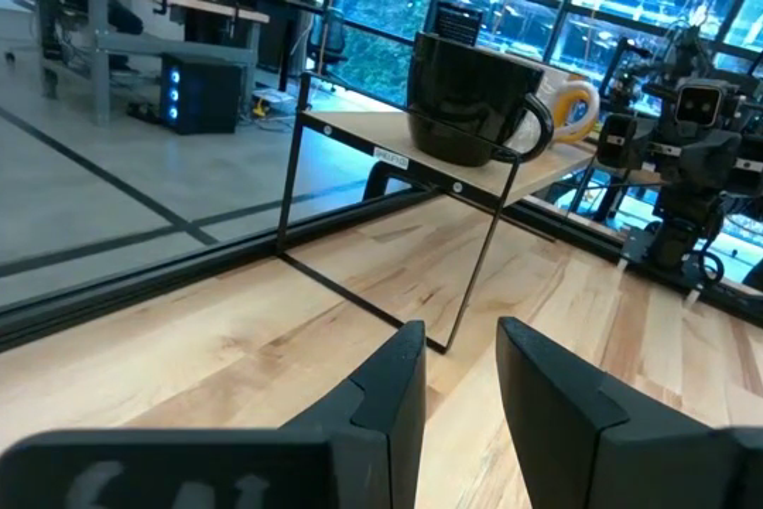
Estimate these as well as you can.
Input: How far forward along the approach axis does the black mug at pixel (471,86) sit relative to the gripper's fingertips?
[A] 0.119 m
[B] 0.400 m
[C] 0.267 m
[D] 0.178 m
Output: C
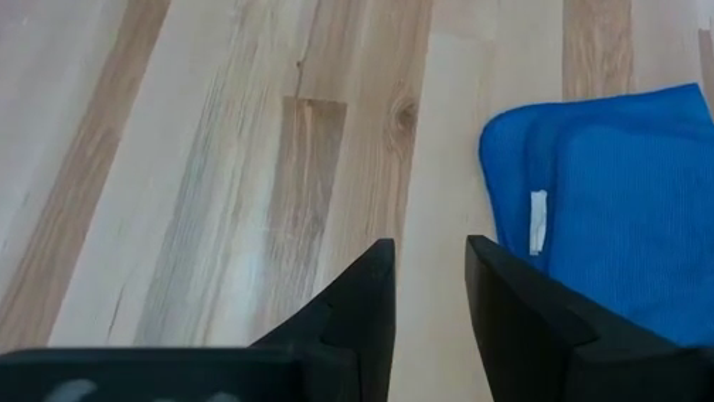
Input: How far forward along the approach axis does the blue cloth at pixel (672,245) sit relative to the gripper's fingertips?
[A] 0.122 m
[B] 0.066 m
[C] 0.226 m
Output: A
